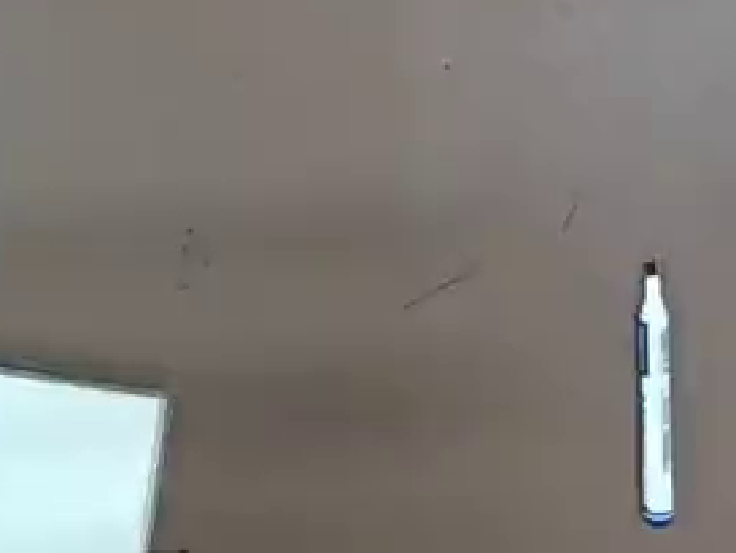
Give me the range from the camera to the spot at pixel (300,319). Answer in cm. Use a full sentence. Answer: From where the picture was taken, the spot at pixel (300,319) is about 55.7 centimeters away.
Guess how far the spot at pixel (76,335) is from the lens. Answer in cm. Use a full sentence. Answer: From where the picture was taken, the spot at pixel (76,335) is about 57.5 centimeters away.
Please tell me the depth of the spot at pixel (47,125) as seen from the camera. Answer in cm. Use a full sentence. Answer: The camera sees the spot at pixel (47,125) at a depth of 56.2 centimeters.
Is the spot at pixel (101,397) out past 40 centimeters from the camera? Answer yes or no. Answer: Yes.
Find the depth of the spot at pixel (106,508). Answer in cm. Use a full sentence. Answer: Relative to the camera, the spot at pixel (106,508) sits at a depth of 57.7 centimeters.
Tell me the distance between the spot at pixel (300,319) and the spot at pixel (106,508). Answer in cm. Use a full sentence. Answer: The spot at pixel (300,319) and the spot at pixel (106,508) sit about 13.7 centimeters from each other.
